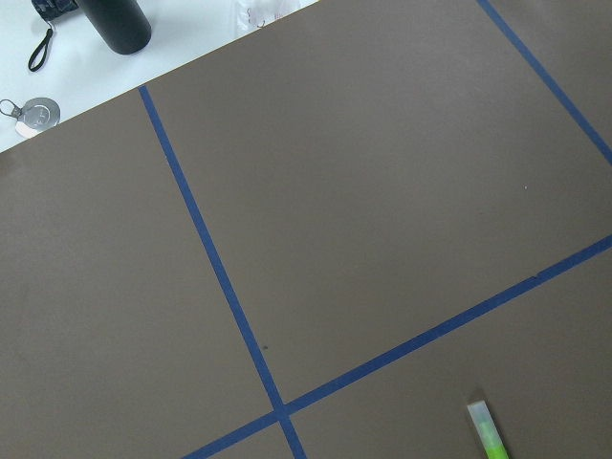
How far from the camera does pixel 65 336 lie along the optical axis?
451 mm

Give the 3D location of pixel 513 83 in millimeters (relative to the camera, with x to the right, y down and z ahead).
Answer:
(226, -161, 482)

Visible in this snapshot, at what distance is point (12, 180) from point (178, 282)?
243 millimetres

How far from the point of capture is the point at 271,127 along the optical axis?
19.57 inches

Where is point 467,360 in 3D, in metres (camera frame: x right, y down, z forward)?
(0.147, 0.118, 0.405)

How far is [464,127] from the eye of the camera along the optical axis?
47.3 cm

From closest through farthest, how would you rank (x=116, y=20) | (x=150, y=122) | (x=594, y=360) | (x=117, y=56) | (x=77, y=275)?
(x=594, y=360) → (x=77, y=275) → (x=150, y=122) → (x=116, y=20) → (x=117, y=56)

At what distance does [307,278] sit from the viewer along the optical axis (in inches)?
17.41

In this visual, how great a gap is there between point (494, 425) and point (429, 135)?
0.941 ft

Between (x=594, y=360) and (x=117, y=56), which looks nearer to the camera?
(x=594, y=360)

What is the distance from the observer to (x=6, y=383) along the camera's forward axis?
442mm

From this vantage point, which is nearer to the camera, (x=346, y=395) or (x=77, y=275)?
(x=346, y=395)

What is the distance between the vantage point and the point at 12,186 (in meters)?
0.510

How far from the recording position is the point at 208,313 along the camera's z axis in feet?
1.452

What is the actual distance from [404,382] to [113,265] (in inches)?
12.45

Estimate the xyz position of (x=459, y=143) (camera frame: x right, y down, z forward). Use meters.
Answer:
(0.162, -0.092, 0.468)

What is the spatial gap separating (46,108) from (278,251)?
0.460 metres

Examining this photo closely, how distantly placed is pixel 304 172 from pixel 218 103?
0.445 ft

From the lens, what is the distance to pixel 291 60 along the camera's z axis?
52.0 cm

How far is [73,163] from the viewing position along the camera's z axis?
1.675ft

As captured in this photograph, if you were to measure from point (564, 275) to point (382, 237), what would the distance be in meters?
0.174

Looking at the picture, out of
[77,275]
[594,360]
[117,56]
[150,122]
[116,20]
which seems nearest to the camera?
[594,360]

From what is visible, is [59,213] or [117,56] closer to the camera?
[59,213]
